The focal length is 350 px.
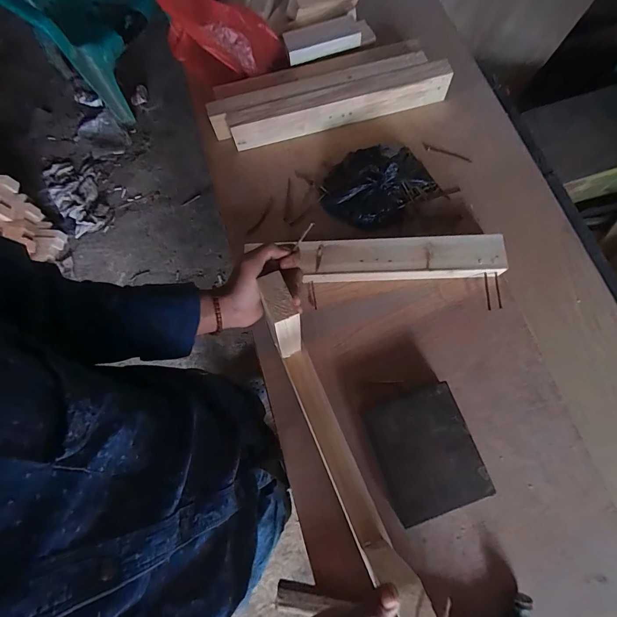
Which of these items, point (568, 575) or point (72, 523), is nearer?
point (72, 523)

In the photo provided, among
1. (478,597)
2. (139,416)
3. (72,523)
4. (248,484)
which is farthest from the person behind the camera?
(478,597)

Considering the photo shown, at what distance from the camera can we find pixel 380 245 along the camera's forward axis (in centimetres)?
57.3

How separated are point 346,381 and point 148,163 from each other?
4.830 feet

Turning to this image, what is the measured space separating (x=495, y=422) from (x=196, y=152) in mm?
1504

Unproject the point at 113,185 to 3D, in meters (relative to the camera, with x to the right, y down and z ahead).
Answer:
(-0.850, -0.538, 1.532)

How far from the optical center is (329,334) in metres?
0.576

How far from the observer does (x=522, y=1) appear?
1.402 m

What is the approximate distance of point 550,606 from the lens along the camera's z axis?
1.520 feet

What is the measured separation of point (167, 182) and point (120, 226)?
27.7cm

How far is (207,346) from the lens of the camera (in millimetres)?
1331

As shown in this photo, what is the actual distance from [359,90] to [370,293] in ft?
1.239

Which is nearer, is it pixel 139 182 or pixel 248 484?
pixel 248 484

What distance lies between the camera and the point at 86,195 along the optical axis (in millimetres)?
1527

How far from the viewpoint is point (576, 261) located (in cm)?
59.4

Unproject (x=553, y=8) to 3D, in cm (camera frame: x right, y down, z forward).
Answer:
(94.5, -115.9, 135.5)

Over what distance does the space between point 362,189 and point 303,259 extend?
16.8cm

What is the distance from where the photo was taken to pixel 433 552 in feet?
1.588

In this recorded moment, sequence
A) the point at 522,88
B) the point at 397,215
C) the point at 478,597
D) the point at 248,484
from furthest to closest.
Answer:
the point at 522,88 → the point at 397,215 → the point at 478,597 → the point at 248,484

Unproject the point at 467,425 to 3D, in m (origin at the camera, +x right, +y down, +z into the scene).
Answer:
(0.236, 0.174, 0.521)

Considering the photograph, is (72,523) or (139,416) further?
(139,416)

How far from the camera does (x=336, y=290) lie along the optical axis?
0.597m

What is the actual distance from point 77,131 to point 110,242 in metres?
0.562
